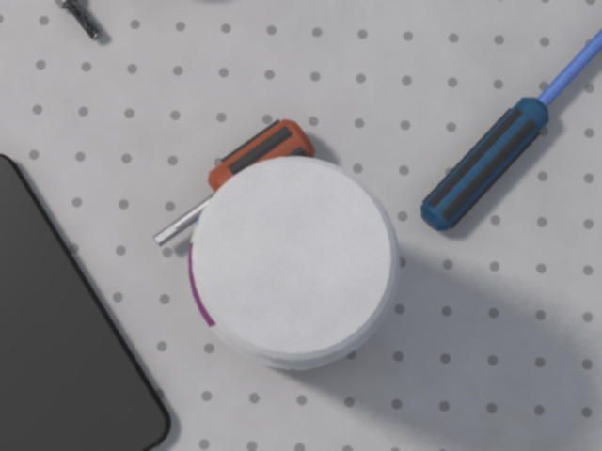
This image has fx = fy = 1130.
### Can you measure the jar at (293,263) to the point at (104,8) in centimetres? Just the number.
20.6

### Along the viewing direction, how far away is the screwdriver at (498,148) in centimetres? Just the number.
48.3

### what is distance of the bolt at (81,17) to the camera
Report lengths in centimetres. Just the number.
49.9

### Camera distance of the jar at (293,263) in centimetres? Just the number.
35.4

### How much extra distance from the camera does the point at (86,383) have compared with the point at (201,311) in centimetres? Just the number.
10.6

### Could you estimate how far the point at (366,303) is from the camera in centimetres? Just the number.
35.3

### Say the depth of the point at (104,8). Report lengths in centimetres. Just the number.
50.8

